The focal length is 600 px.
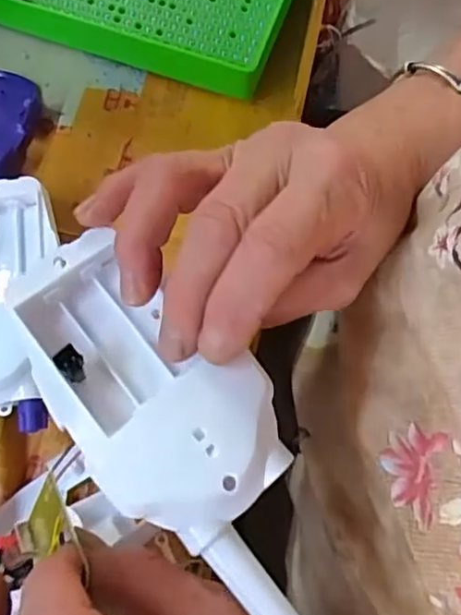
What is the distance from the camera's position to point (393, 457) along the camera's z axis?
0.24 metres

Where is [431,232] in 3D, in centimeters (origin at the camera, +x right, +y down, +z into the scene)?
(8.0, -3.1, 23.4)

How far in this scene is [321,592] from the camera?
0.30 m

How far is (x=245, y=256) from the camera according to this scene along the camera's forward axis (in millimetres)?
187

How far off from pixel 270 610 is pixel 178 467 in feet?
0.16

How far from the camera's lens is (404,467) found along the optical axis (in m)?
0.24

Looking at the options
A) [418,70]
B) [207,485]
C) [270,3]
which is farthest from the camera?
[270,3]

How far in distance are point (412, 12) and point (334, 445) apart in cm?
63.7

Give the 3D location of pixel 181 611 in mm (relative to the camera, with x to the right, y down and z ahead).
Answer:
(-16, 95, 208)

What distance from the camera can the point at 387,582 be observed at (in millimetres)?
248

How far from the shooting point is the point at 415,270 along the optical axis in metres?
0.24

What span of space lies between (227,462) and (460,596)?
0.307 feet

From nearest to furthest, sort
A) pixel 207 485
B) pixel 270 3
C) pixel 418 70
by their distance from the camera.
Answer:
pixel 207 485 → pixel 418 70 → pixel 270 3

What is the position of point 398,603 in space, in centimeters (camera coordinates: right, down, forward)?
(6.2, 10.7, 24.2)

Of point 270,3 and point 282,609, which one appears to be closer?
point 282,609

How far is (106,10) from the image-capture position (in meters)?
0.34

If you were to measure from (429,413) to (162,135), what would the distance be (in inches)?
8.06

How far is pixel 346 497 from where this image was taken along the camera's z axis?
0.27m

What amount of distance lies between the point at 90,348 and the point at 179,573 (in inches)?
3.18

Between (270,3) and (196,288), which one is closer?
(196,288)

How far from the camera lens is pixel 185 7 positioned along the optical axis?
34.1 cm
